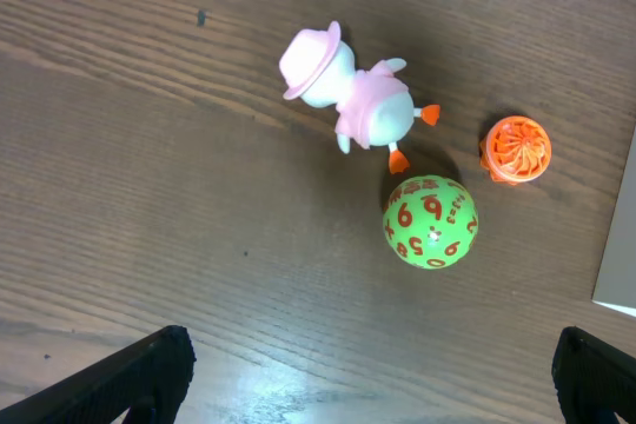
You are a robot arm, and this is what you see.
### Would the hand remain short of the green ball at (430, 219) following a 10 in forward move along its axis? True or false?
False.

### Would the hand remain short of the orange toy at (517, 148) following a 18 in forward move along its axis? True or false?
False.

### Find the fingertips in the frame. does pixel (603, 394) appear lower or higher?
Lower.

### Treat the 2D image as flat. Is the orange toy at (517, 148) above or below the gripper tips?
Above.

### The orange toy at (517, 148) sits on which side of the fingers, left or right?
Right.

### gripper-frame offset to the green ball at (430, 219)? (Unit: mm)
41 mm right / 38 mm down / 145 mm forward.

